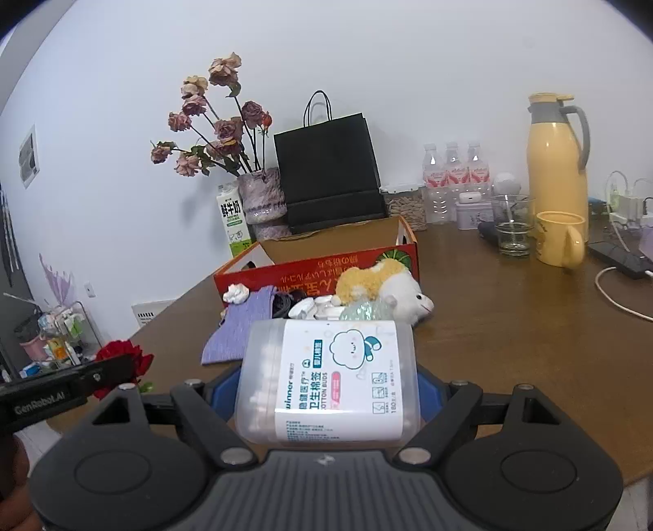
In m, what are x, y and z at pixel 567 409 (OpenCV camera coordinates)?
(0.200, 0.095, 0.181)

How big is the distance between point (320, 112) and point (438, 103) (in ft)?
1.100

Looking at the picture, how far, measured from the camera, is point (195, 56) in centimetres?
73.8

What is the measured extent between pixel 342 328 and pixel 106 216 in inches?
58.99

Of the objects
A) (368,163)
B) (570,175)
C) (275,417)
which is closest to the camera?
(275,417)

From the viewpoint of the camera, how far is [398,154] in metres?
0.769

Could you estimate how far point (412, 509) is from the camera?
41 mm

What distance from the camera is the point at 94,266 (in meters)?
1.277

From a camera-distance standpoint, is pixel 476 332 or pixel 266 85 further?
pixel 266 85

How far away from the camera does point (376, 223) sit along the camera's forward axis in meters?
0.629

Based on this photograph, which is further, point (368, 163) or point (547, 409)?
point (368, 163)

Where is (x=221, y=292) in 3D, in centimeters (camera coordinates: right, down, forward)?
(-18.0, -0.5, 49.4)

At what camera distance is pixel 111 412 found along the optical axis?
0.222 feet

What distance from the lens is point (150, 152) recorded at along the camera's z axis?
3.075 feet

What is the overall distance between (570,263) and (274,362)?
1.567ft

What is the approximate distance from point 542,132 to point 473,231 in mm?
304

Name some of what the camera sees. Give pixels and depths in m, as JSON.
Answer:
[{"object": "stuffed toy", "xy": [383, 290], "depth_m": 0.365}]

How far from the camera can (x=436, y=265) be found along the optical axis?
521 millimetres
